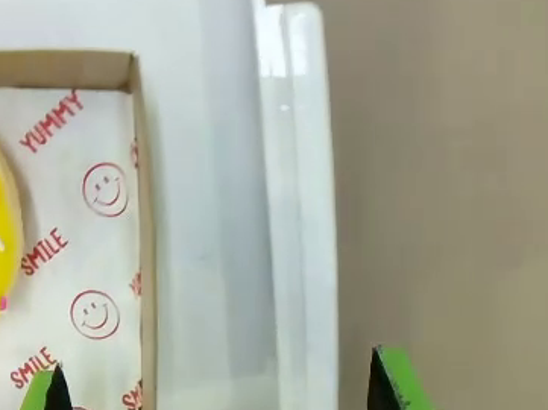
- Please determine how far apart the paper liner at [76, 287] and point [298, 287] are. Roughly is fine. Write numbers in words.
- Seventy-five millimetres.
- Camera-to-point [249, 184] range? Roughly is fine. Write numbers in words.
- One hundred seventy-two millimetres.
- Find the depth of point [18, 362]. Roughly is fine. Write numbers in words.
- One hundred eighty-one millimetres.
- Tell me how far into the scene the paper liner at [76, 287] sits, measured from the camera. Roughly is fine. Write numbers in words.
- One hundred seventy-seven millimetres.
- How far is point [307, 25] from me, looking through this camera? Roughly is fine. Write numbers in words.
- One hundred fifty millimetres.
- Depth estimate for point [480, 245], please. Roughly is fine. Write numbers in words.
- One hundred ninety-two millimetres.
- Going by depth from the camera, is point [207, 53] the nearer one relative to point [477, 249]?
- Yes.
